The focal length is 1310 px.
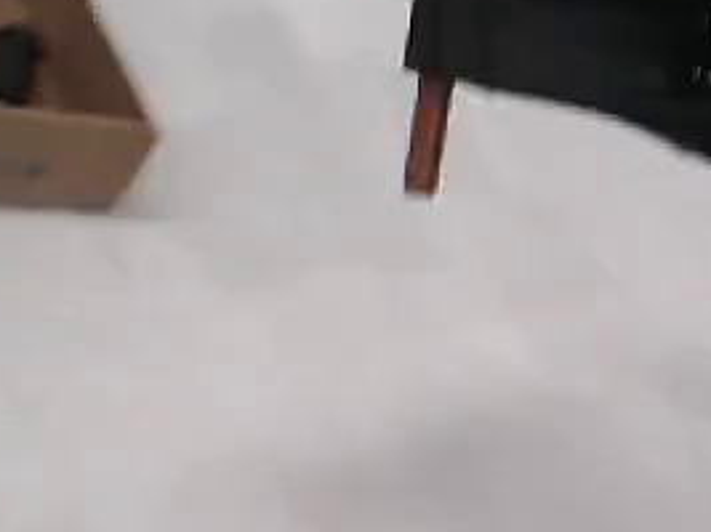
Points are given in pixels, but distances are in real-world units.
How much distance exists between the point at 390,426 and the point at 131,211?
138 mm

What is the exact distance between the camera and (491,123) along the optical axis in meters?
0.733

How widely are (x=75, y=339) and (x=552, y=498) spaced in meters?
0.216

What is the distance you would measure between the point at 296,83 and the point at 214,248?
138 millimetres

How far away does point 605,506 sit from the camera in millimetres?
579

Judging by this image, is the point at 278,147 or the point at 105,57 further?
the point at 278,147

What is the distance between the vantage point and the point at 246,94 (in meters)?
0.634

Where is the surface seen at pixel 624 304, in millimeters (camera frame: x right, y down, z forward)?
(143, 20, 690)

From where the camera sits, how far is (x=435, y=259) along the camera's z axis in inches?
24.79

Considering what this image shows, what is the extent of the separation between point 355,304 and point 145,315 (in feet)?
0.344

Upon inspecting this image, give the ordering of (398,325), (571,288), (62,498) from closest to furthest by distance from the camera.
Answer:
(62,498)
(398,325)
(571,288)

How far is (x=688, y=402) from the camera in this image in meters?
0.663

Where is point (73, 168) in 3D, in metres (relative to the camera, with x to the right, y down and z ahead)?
(-0.103, -0.035, 0.495)

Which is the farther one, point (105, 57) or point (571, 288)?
point (571, 288)

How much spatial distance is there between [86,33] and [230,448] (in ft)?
0.571

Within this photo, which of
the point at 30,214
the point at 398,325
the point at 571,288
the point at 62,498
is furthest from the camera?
the point at 571,288

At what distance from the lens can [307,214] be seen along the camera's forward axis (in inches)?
23.75

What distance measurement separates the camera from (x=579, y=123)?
30.92 inches

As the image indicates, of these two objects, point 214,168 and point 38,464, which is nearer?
point 38,464

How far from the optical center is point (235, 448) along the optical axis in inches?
19.42

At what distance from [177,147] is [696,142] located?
1.069ft

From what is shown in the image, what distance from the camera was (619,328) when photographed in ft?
2.209

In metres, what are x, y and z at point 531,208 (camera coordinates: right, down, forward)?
(0.094, -0.031, 0.700)
